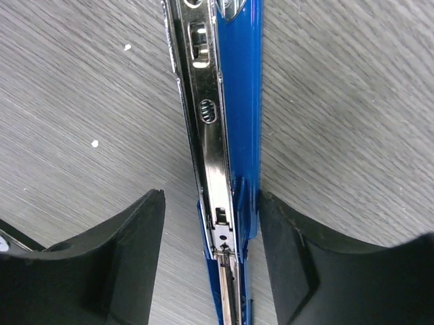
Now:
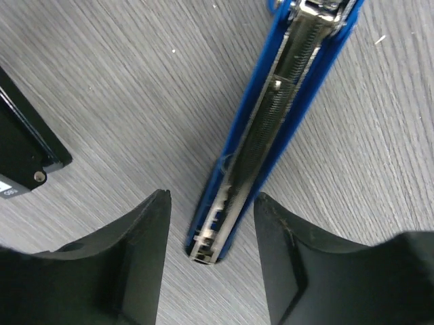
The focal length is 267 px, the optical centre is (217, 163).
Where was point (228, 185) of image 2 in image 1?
moved
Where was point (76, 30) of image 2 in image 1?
hidden
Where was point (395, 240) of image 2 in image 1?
on the gripper
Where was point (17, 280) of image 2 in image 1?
on the gripper
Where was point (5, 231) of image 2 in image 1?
out of view
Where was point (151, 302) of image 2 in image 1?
on the gripper
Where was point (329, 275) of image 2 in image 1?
on the gripper
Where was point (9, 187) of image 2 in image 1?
out of view
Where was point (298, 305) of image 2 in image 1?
on the gripper
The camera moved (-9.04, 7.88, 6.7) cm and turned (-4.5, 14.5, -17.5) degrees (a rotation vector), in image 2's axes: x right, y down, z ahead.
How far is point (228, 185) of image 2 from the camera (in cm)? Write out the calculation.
Match in image 1: it moved, so can't triangulate
Depth by eye ≈ 14.6 cm
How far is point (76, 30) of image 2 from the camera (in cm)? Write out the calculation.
Match in image 1: hidden, so can't triangulate
Depth by eye ≈ 12.1 cm
